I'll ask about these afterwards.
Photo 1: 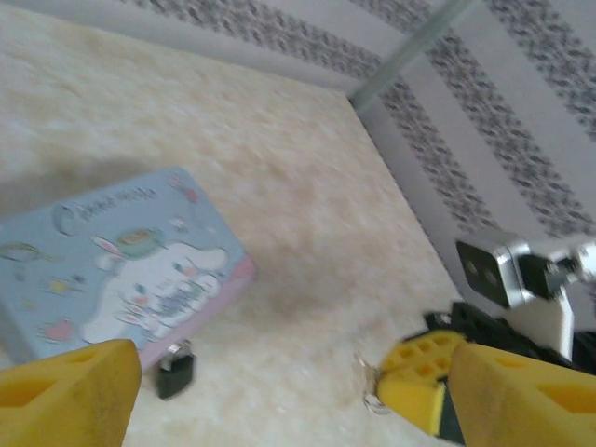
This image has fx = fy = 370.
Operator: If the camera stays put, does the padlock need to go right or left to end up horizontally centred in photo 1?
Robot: right
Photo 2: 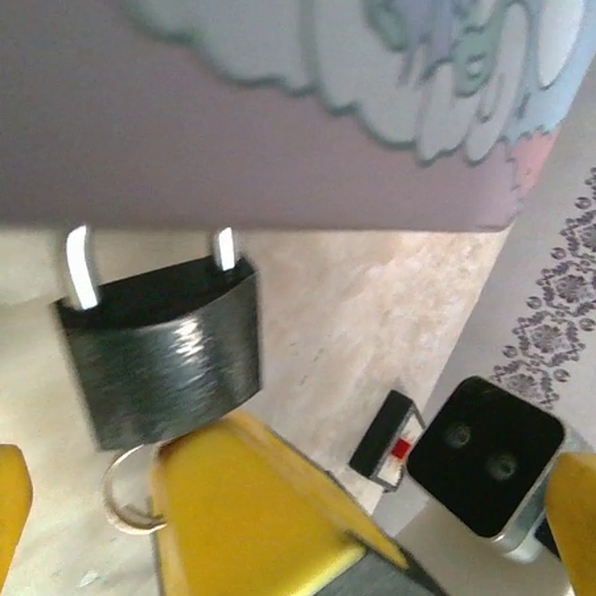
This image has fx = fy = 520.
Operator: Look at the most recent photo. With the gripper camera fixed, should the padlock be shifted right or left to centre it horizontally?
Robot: right
